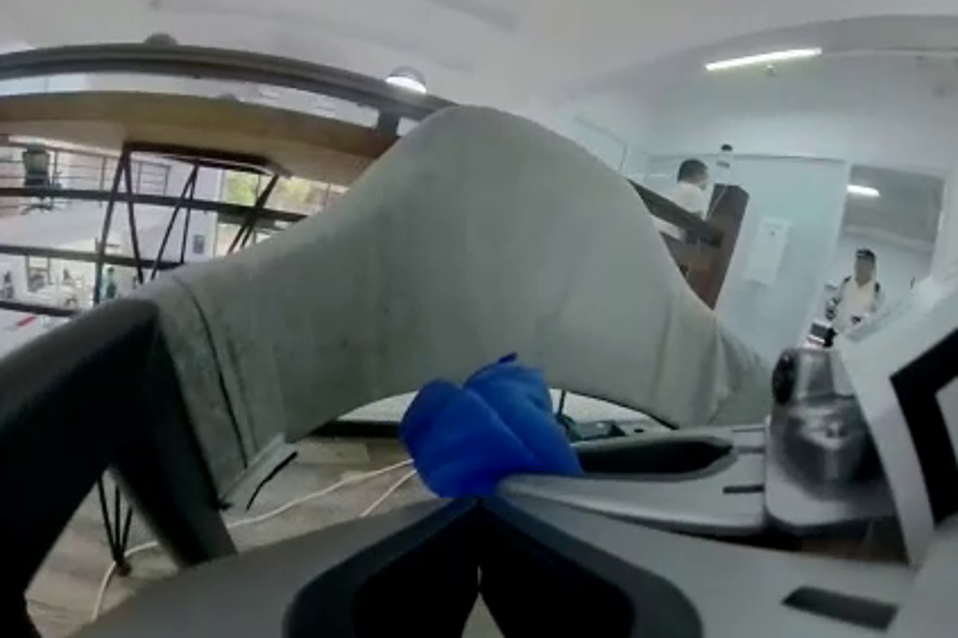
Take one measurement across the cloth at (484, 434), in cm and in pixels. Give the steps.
Real size ~ 7.2 cm
Edges: (410, 459), (552, 412)
Apparent size = sqrt((552 - 410)**2 + (459 - 412)**2) = 150 px
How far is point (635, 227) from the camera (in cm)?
34.2
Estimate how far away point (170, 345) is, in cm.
9.0
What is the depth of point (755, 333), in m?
2.777
